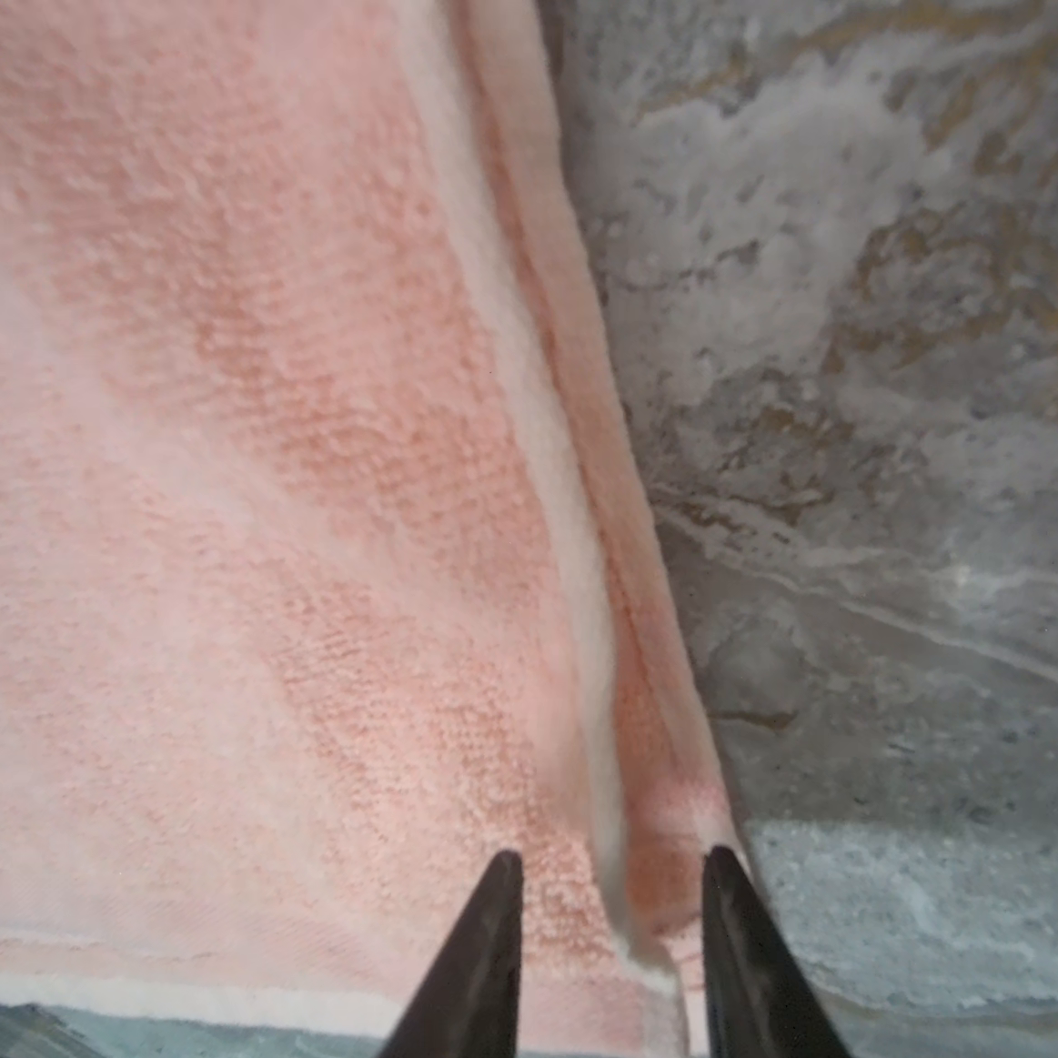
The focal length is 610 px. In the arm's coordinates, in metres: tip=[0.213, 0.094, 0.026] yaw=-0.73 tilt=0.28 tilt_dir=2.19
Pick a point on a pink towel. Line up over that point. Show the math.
Pink towel: at (231, 623)
Where the gripper would land: (614, 856)
Offset right in the image: about -0.063 m
Offset up in the image: about 0.033 m
Image right, in the arm's axes = (cos(yaw), sin(yaw)) = (cos(-0.73), sin(-0.73)) = (0.745, -0.667)
Image up, in the arm's axes = (-sin(yaw), cos(yaw)) = (0.667, 0.745)
Move = offset right * image right + offset up * image up = -0.063 * (0.745, -0.667) + 0.033 * (0.667, 0.745) = (-0.025, 0.067) m
Goal = tip + move = (0.213, 0.094) + (-0.025, 0.067) = (0.188, 0.161) m
Distance to move = sqrt((-0.025)^2 + 0.067^2) = 0.072 m
Lined up already (within 0.02 m)? 0.072 >= 0.02, so no
